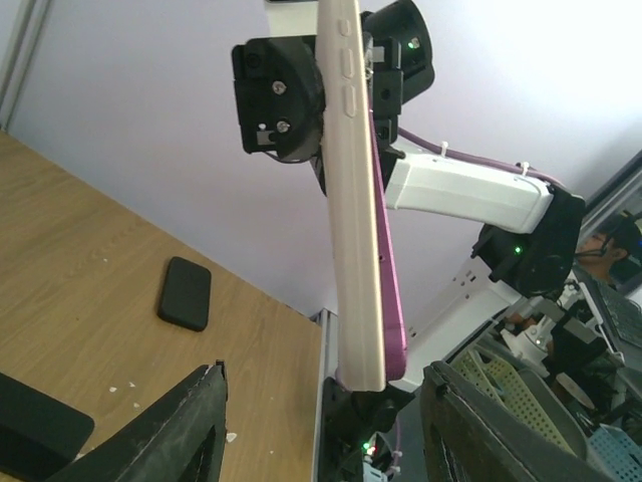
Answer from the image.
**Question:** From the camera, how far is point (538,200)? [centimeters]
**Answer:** 39.0

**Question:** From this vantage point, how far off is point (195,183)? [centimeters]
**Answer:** 76.3

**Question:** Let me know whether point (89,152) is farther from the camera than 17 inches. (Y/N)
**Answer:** Y

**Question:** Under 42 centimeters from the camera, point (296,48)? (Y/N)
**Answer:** Y

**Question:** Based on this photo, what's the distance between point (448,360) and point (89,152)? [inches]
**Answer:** 28.7

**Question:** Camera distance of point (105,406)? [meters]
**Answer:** 0.420

